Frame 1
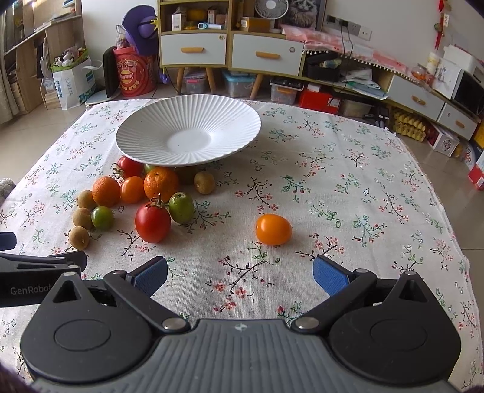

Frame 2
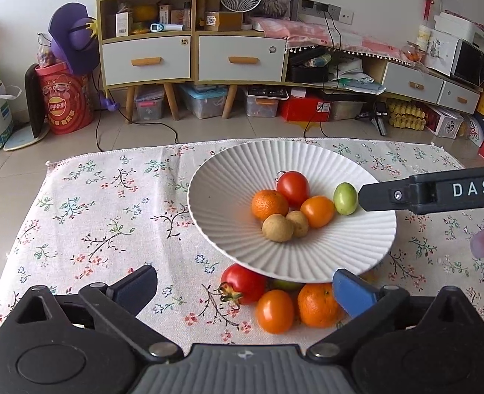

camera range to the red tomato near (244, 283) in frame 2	20.4 cm.
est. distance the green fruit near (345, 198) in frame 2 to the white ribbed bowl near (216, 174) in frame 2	13.9 cm.
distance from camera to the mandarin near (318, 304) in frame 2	18.9 cm.
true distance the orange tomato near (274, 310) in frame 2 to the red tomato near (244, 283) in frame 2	3.2 cm.
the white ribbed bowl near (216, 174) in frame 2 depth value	29.8 cm.
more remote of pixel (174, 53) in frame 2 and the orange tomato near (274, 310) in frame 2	Pixel (174, 53) in frame 2.
